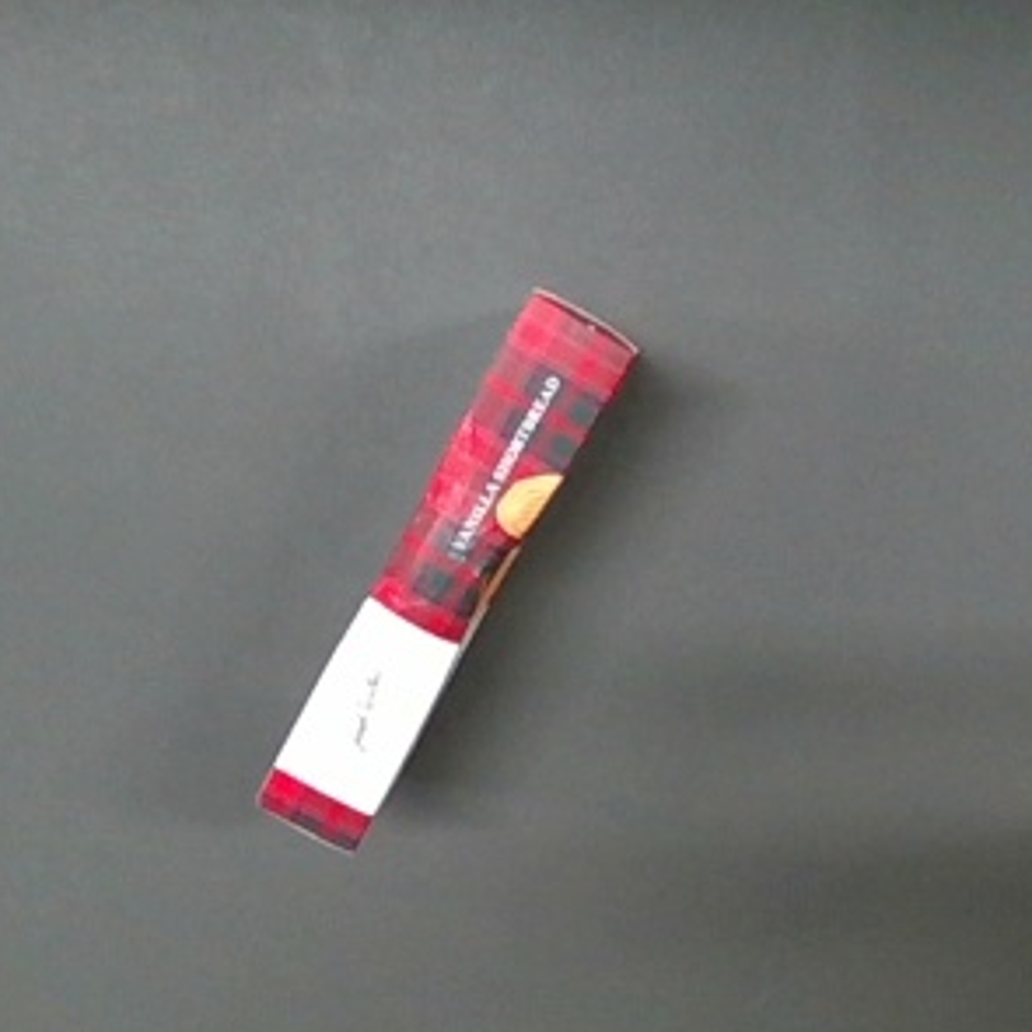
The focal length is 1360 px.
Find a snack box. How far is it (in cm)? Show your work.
Location: (453, 568)
Edge pixels: (306, 830), (589, 315)
Size in pixels = √((589 - 306)² + (830 - 315)²) = 588 px
Physical size ≈ 21.5 cm
Distance = focal length × physical size / size in pixels = 1360 × 21.5 / 588 = 49.7 cm
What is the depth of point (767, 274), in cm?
52.0
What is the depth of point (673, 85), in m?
0.50
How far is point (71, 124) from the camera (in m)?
0.51
